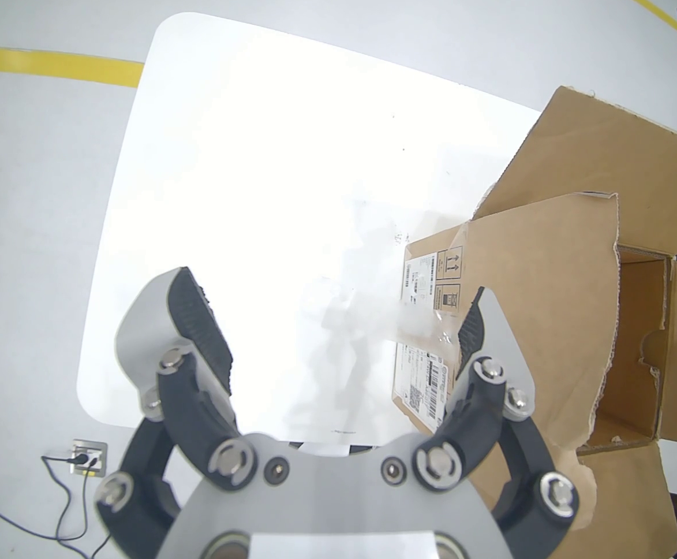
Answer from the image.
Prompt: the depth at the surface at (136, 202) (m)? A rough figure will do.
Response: around 0.36 m

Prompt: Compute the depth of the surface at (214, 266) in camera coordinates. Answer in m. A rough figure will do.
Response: around 0.38 m

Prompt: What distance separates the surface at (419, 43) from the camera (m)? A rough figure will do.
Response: around 1.12 m

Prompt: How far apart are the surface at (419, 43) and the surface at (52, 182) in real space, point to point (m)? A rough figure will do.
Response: around 1.50 m

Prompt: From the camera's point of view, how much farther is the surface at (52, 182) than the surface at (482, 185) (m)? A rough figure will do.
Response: around 0.41 m

